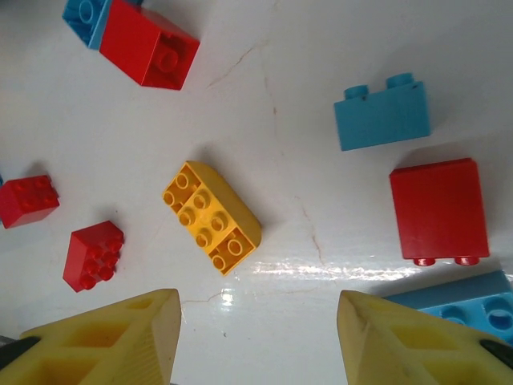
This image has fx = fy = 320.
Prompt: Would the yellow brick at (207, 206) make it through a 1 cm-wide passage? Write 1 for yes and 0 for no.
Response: 0

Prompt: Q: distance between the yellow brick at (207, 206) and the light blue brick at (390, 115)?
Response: ~10.5 cm

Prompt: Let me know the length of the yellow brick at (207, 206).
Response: I'd say 6.1 cm.

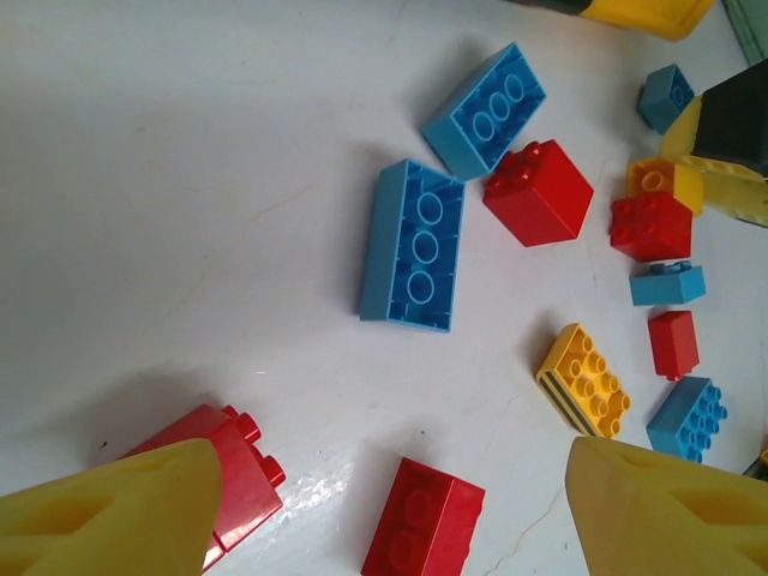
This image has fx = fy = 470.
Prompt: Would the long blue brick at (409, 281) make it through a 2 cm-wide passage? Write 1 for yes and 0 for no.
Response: 0

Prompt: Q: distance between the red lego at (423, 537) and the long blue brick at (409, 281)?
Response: ~9.5 cm

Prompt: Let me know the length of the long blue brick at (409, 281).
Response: I'd say 6.3 cm.

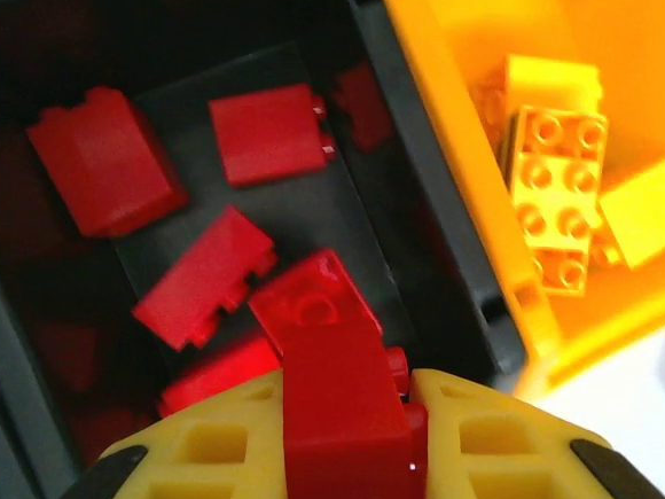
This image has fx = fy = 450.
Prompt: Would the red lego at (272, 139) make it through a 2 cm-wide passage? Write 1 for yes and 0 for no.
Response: 0

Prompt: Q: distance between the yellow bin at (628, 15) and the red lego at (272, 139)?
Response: ~15.1 cm

